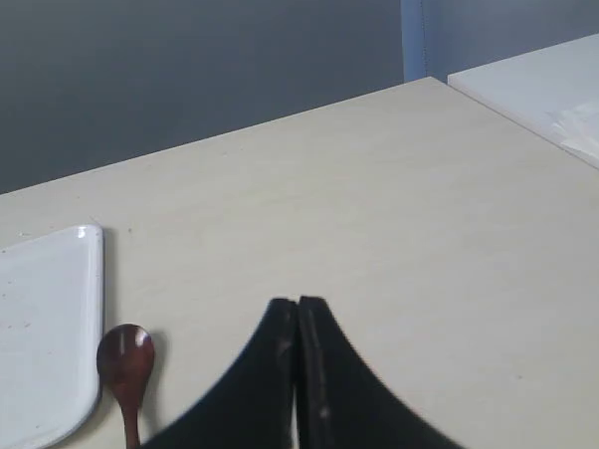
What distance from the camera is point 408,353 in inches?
12.96

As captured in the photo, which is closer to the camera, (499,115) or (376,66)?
(499,115)

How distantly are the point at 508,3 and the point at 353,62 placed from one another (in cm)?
30.1

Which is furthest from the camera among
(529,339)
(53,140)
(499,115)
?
(53,140)

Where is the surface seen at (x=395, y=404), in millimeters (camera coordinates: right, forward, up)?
(14, 75, -27)

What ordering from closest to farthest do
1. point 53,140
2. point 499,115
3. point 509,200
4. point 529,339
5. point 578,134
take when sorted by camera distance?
point 529,339, point 509,200, point 578,134, point 499,115, point 53,140

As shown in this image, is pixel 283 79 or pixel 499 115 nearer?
pixel 499 115

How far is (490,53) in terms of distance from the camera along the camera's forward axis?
93.8 cm

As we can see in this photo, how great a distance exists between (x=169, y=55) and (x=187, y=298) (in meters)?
0.529

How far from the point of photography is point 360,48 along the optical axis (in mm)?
904

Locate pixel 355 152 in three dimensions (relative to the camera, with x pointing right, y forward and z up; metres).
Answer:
(0.065, 0.562, 0.083)

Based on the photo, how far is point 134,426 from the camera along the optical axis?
12.47 inches

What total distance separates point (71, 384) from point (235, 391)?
33.3cm

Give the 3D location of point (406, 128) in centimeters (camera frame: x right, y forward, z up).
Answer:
(12.9, 58.6, 11.5)

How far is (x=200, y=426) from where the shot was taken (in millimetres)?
68

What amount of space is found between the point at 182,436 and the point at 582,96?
62.7 cm

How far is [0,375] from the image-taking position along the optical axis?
0.380 metres

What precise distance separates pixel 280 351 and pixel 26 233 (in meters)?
0.553

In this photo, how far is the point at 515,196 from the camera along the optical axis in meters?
0.441

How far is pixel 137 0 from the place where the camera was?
29.63 inches

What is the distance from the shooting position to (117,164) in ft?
2.151

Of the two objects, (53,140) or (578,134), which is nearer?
(578,134)

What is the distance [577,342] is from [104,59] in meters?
0.752
